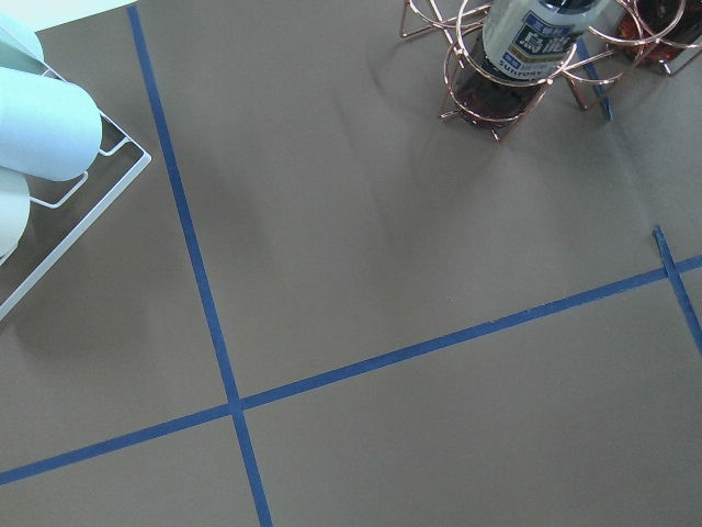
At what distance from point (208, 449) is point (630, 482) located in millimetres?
353

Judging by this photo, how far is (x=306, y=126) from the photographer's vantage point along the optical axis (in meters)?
0.472

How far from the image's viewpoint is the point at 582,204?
0.458 metres

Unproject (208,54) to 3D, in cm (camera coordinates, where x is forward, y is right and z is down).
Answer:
(48.4, -13.5, -20.1)

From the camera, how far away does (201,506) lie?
16.69 inches

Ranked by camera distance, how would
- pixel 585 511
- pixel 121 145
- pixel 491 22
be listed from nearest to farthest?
pixel 491 22 < pixel 585 511 < pixel 121 145

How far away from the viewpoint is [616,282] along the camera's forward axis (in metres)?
0.447

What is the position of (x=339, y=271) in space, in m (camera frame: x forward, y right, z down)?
(0.452, -0.011, 0.005)

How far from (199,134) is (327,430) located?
0.953 feet

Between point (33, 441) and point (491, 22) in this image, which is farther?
point (33, 441)

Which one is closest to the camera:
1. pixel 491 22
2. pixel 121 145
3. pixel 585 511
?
pixel 491 22

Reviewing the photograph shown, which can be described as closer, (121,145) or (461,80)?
(461,80)

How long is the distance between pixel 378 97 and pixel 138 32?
0.240 m

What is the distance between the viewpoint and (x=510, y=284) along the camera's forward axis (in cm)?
44.8

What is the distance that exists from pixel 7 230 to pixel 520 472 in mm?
437

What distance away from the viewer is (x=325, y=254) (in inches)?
17.88

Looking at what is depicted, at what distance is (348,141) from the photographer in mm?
470

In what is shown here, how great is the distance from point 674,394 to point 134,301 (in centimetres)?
47.3

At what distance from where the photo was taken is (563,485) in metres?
0.423

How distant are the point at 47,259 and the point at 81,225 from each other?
4.2cm

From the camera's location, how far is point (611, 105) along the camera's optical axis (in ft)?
1.548

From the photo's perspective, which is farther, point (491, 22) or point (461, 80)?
point (461, 80)

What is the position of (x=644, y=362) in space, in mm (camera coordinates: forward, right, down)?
(437, 251, 83)
